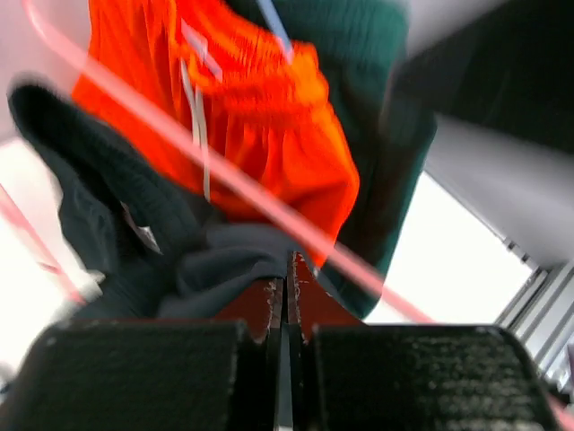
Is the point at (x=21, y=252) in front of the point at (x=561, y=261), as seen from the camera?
yes
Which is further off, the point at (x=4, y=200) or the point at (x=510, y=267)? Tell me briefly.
The point at (x=510, y=267).
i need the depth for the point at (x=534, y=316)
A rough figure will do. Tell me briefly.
Estimated at 53 centimeters.
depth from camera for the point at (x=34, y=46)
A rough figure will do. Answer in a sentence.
It's about 48 centimeters away.
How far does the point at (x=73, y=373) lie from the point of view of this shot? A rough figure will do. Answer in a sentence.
The camera is 3 centimeters from the point at (x=73, y=373).
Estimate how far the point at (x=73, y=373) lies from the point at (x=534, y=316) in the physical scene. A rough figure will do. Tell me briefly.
Estimated: 66 centimeters.
